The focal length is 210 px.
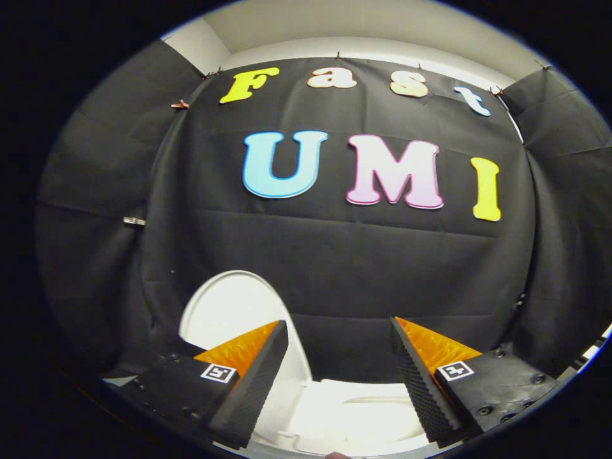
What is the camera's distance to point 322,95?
777mm

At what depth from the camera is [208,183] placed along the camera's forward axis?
0.803 m

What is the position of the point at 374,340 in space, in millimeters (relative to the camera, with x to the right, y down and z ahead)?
(240, 475, 646)

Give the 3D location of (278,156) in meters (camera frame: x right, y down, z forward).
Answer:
(-0.117, -0.326, 0.771)

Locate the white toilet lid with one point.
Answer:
[233,312]

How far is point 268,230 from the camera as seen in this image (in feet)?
2.448

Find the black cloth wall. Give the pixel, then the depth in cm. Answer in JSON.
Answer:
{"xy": [341, 268], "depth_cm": 69.8}

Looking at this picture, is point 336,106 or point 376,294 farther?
point 336,106

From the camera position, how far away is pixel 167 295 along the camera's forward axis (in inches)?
31.07

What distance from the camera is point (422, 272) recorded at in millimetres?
650

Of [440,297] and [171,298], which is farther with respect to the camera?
[171,298]

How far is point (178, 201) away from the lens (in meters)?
0.824

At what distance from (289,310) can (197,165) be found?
80.4 centimetres

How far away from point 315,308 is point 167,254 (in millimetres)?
709

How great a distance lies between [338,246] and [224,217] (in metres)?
0.453

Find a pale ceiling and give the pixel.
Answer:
[360,25]

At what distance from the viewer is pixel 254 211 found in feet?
2.491

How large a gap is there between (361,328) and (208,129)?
47.75 inches

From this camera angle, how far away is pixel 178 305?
0.788 metres

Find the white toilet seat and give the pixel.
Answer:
(360,414)
